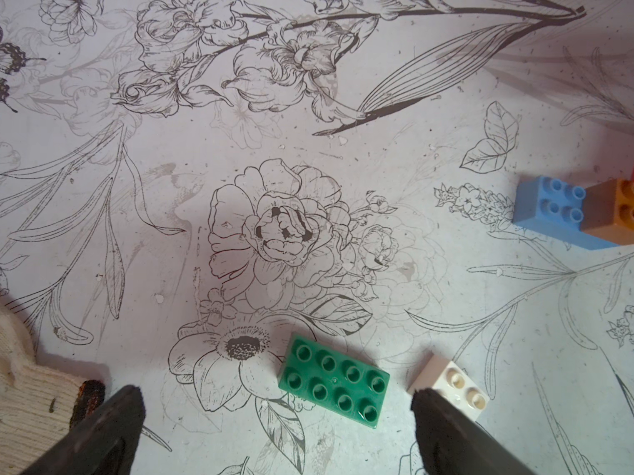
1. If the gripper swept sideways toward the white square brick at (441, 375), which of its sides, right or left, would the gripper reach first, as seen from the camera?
left
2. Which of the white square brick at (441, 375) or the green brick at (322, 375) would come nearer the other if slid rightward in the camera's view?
the green brick
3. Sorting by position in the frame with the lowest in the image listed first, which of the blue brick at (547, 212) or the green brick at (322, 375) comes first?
the green brick
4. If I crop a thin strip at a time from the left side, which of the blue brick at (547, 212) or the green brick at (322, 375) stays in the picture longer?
the blue brick
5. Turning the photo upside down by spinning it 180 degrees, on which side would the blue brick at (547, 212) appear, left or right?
left
